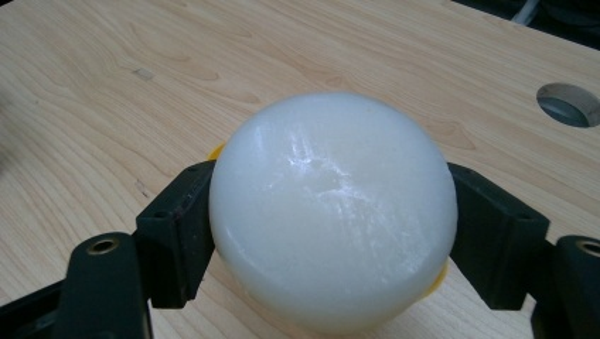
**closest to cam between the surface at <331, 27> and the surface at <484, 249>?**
The surface at <484, 249>

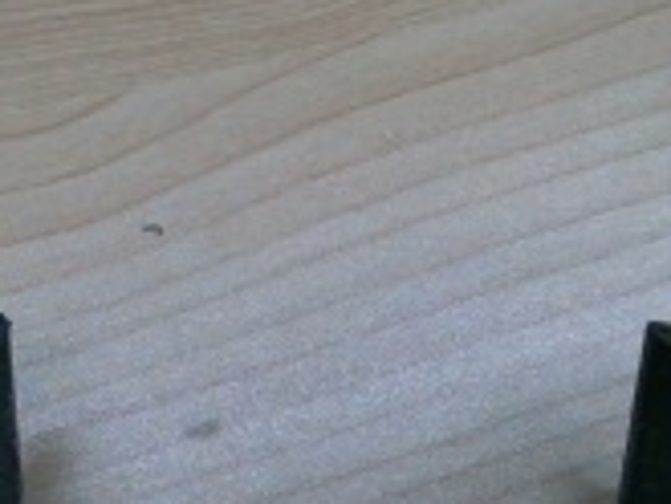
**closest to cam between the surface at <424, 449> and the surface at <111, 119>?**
The surface at <424, 449>

